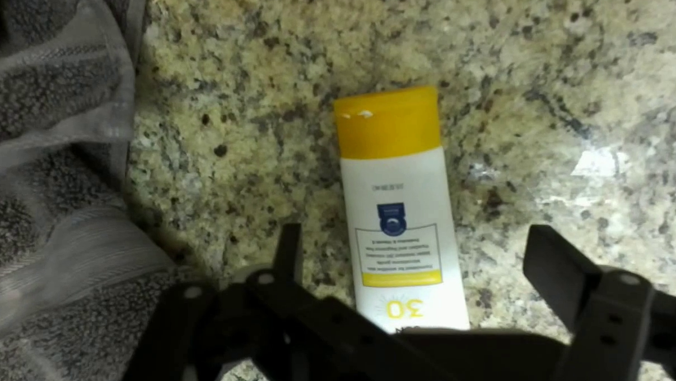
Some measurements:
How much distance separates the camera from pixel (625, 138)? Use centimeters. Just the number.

17.6

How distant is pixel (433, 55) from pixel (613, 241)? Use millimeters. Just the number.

116

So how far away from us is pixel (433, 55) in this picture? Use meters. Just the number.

0.182

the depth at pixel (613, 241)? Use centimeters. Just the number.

18.5

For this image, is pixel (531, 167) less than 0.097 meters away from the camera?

No

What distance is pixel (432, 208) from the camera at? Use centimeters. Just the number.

17.0

